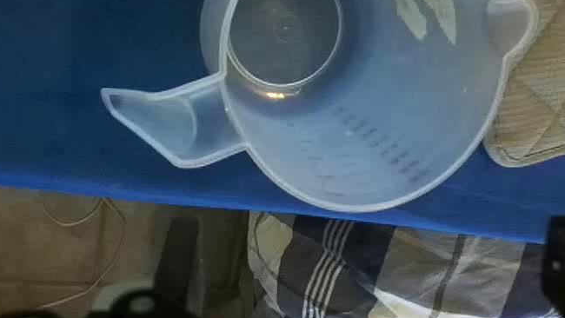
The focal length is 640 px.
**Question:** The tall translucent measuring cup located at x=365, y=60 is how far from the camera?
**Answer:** 388 mm.

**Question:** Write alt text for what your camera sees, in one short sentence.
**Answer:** A translucent plastic measuring jug sits on a blue surface, with striped fabric below it.

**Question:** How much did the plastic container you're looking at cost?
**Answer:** Can't tell from the photo.

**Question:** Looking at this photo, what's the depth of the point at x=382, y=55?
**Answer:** 376 mm.

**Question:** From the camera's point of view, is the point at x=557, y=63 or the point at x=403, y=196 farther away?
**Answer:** The point at x=557, y=63.

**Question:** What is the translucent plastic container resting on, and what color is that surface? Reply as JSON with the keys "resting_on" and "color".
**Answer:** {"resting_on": "a flat cloth-like surface", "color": "blue"}

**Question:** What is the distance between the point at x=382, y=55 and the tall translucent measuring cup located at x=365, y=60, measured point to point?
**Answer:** 14 mm.

